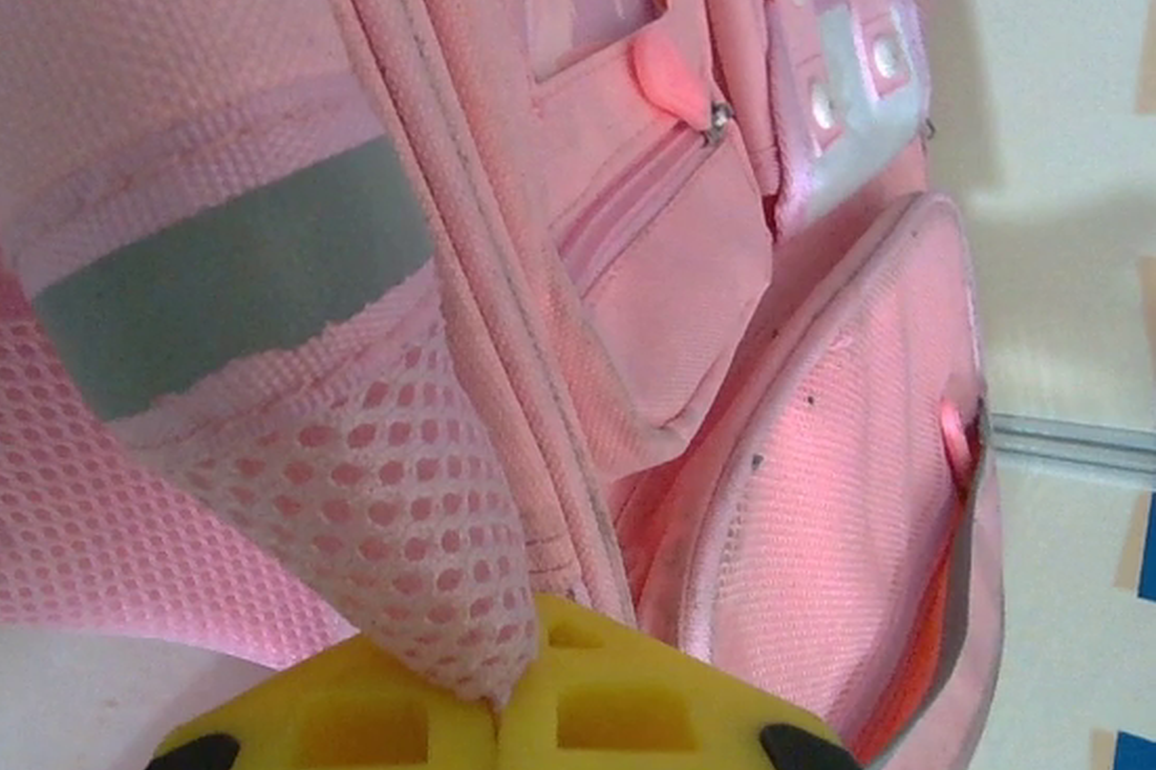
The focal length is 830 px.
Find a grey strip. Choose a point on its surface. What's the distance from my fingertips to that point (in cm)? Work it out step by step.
Where the fingertips would meet: at (499, 641), depth ≈ 9.4 cm
Grey strip: at (248, 277), depth ≈ 5.6 cm
Forward = object depth - fingertip depth = 5.6 - 9.4 = -3.8 cm
Right of the fingertips ≈ -1.8 cm
Down from the fingertips ≈ -3.9 cm
Distance = sqrt(forward^2 + right^2 + down^2) = sqrt((-3.8)^2 + (-1.8)^2 + (-3.9)^2) = 5.7 cm
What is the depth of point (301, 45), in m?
0.061
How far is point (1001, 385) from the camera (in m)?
0.741
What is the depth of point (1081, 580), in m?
0.710
